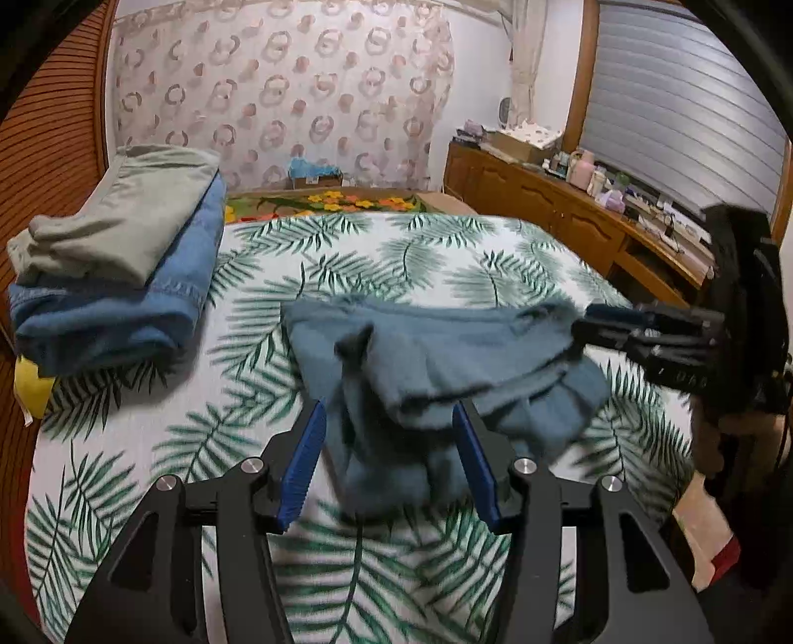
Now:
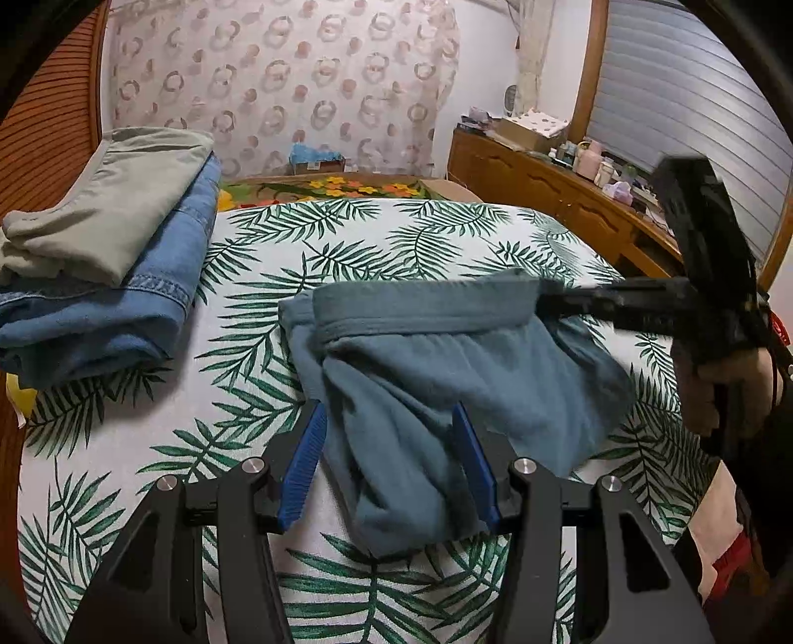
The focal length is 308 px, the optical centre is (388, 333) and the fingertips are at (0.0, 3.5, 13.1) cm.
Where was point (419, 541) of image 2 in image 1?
[397, 502]
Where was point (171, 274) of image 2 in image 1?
[187, 278]
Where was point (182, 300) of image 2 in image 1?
[196, 301]
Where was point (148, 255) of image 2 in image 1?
[167, 261]
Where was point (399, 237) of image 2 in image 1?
[389, 248]
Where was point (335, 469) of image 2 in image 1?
[326, 444]
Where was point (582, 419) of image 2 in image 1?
[562, 412]
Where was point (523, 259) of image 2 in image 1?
[506, 267]
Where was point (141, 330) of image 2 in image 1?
[161, 324]
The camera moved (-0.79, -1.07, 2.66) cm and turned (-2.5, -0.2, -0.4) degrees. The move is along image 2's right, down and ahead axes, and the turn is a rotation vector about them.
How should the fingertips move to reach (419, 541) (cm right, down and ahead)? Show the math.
Same point in image 1: (397, 502)
Lens distortion: too large to triangulate
Depth ≈ 9.8 cm
Right of the camera ≈ 1.2 cm
Down from the camera ≈ 8.0 cm
From the fingertips = (right, down, depth) − fingertips = (1.2, 8.0, 9.8) − (0.0, 3.5, 13.1) = (1.2, 4.5, -3.3) cm
Between the fingers? no
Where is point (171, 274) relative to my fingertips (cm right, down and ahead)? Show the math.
Same point in image 1: (187, 278)
Lens distortion: too large to triangulate
Depth ≈ 14.0 cm
Right of the camera ≈ -12.3 cm
Down from the camera ≈ -3.3 cm
From the fingertips = (right, down, depth) − fingertips = (-12.3, -3.3, 14.0) − (0.0, 3.5, 13.1) = (-12.3, -6.8, 0.9) cm
Between the fingers? no
